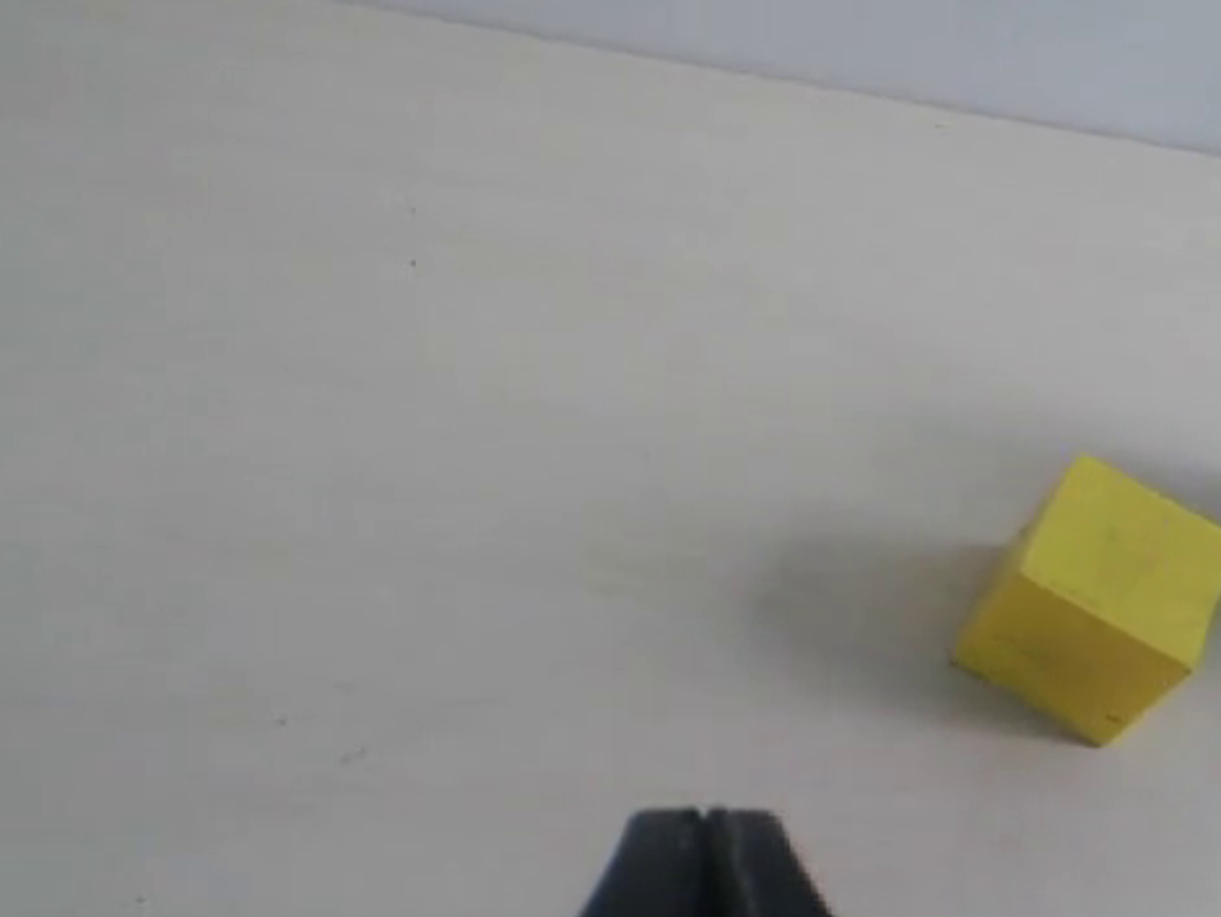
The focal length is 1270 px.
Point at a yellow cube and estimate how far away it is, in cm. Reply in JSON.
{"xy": [1089, 624], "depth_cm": 39.8}
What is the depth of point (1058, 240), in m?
0.580
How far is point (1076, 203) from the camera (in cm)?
59.7
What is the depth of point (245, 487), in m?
0.424
